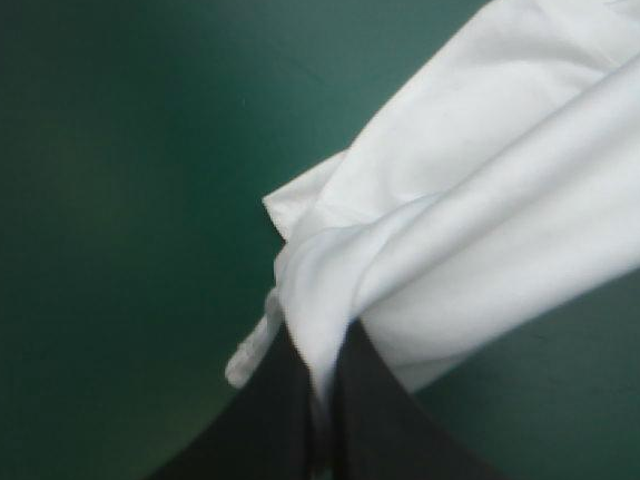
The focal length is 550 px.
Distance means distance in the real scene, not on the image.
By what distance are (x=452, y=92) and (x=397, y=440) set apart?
0.721 ft

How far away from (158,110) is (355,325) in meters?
0.251

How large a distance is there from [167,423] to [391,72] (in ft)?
0.725

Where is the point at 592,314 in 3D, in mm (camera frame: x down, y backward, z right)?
(35, -266, 129)

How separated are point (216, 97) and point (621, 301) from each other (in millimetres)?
236

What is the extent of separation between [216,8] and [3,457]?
10.95 inches

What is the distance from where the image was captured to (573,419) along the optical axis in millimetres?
261

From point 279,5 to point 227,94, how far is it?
0.061 metres

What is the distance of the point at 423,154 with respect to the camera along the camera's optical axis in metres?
0.258

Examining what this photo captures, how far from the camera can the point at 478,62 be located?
26.2 centimetres

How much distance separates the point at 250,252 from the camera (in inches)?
11.72

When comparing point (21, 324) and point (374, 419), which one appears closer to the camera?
point (374, 419)

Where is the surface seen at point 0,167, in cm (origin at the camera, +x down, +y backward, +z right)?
(-4.4, -33.3, -19.2)

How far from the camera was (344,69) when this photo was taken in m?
0.304

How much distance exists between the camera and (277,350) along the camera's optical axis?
99 millimetres

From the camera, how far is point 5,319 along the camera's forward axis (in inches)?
12.55

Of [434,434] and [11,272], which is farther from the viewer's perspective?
[11,272]

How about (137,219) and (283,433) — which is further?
(137,219)

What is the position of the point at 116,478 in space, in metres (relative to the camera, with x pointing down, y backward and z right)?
(0.122, -0.294, -0.105)

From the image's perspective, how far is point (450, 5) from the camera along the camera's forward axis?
0.299 m

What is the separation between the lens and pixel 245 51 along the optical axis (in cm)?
31.6
